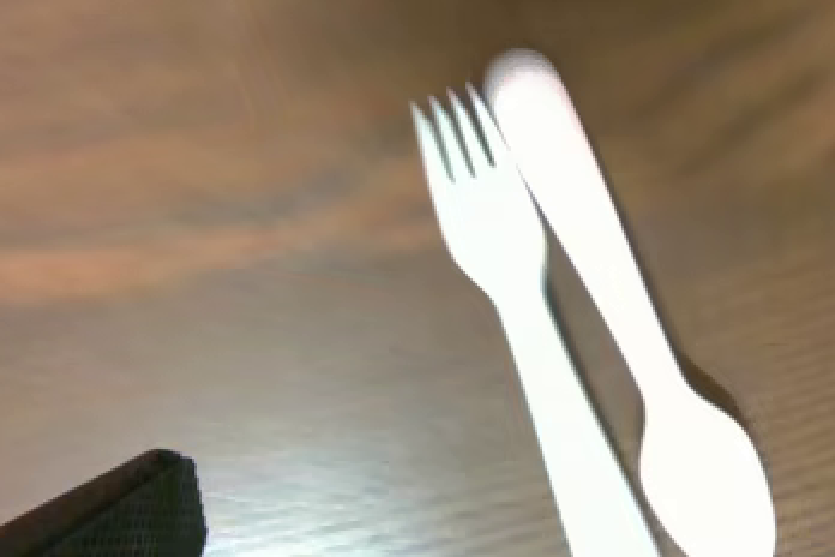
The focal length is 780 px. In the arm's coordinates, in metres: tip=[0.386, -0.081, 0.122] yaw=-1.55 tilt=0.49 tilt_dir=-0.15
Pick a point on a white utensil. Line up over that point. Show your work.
White utensil: at (699, 464)
Where the gripper would land: (496, 382)
Error right in the image ≈ 0.059 m
Error up in the image ≈ -0.023 m
Image right, in the arm's axes = (cos(yaw), sin(yaw)) = (cos(-1.55), sin(-1.55)) = (0.021, -1.000)
Image up, in the arm's axes = (-sin(yaw), cos(yaw)) = (1.000, 0.021)
Move = error right · image right + error up · image up = 0.059 · (0.021, -1.000) + (-0.023) · (1.000, 0.021) = (-0.022, -0.059) m
Goal = tip + move = (0.386, -0.081) + (-0.022, -0.059) = (0.364, -0.140) m
Distance to move = √((-0.022)² + (-0.059)²) = 0.063 m
Lined up to begin with (within 0.02 m)? 0.063 ≥ 0.02, so no
